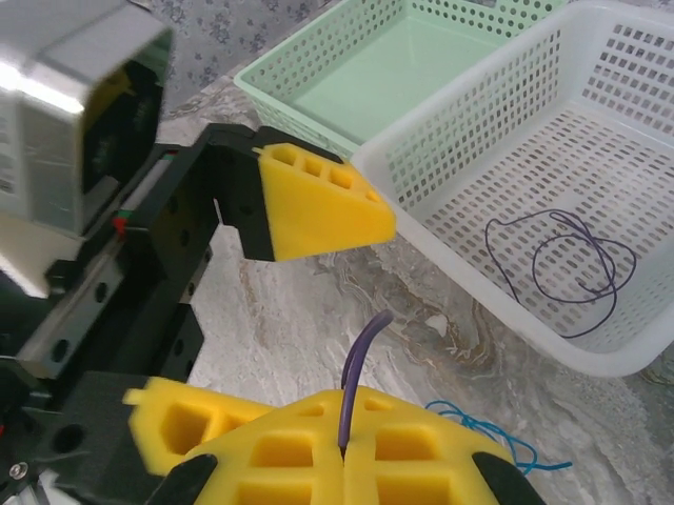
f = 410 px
**Question:** distance from camera to the spot at <206, 158> (cm)?
**Answer:** 16.3 centimeters

**Question:** Distance from the spot at <447, 343> to the spot at <393, 242> (cm)?
**Answer:** 12.1 centimeters

**Question:** Tell me how far into the scene the spot at <302, 291> sits, measured from the camera. Answer in cm.
**Answer:** 42.2 centimeters

**Question:** Estimate the camera's range to the spot at <654, 214>. Answer in cm.
**Answer:** 39.2 centimeters

**Question:** depth of the spot at <393, 242>
Answer in cm.
**Answer:** 43.5 centimeters

**Question:** If I'm looking through this camera, how far away is the spot at <447, 343> (cm)?
**Answer:** 36.7 centimeters

